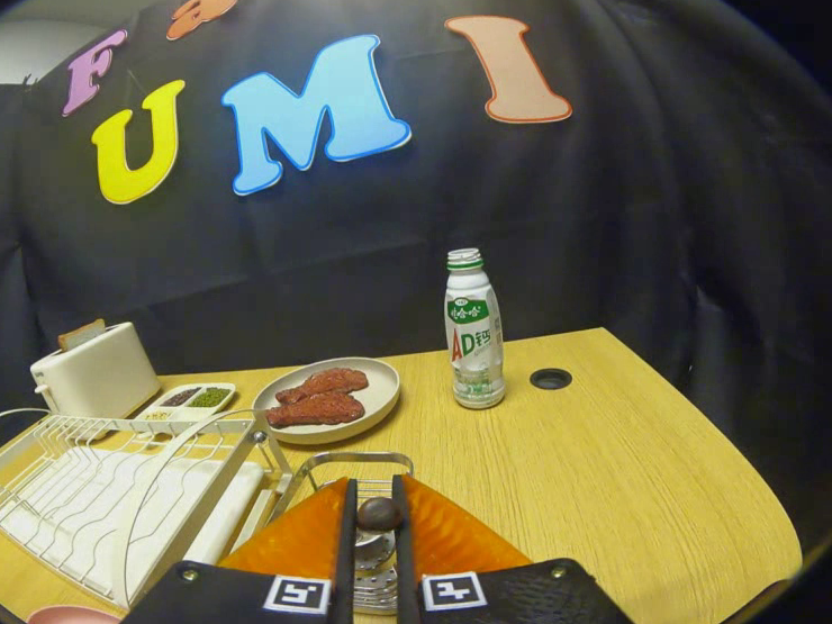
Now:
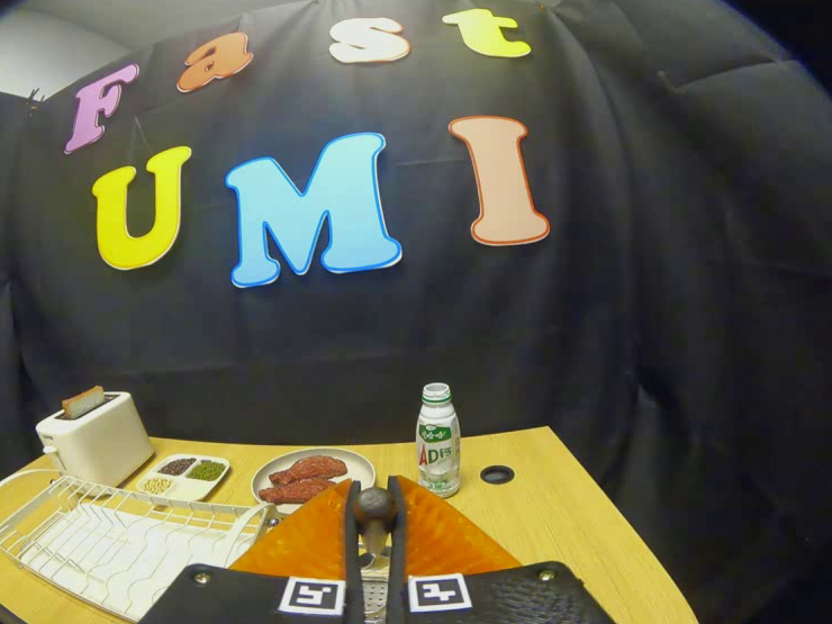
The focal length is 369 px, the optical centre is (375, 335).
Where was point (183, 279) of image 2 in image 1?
[185, 202]
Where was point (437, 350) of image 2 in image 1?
[464, 235]
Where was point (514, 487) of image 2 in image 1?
[573, 393]
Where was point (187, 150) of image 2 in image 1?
[180, 82]
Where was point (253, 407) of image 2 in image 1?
[266, 326]
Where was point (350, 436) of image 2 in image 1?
[373, 349]
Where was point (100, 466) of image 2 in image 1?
[95, 400]
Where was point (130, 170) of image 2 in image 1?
[127, 112]
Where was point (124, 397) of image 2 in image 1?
[124, 326]
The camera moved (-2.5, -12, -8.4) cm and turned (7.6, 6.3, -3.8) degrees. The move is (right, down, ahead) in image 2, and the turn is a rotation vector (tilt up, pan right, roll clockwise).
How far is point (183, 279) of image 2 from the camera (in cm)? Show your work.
Same point in image 1: (185, 202)
Lens distortion: too large to triangulate
Depth ≈ 69.9 cm
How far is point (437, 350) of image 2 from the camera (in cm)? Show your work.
Same point in image 1: (464, 235)
Lens distortion: too large to triangulate
Depth ≈ 66.3 cm
